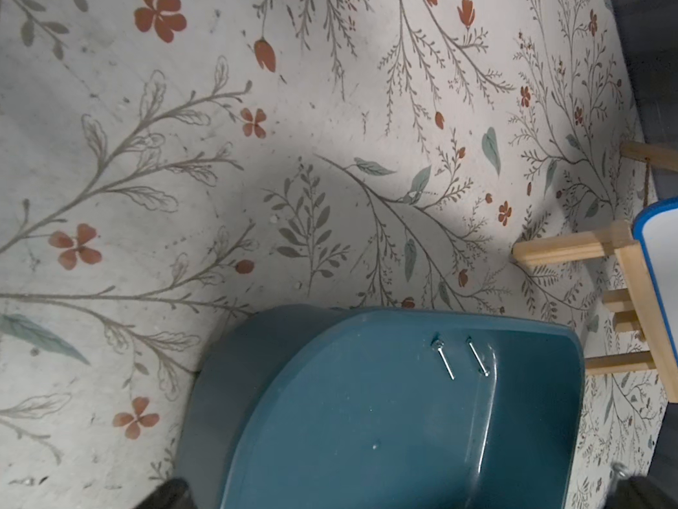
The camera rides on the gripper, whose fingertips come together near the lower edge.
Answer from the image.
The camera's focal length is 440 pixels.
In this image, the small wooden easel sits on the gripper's right.
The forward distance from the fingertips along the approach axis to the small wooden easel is 19 centimetres.
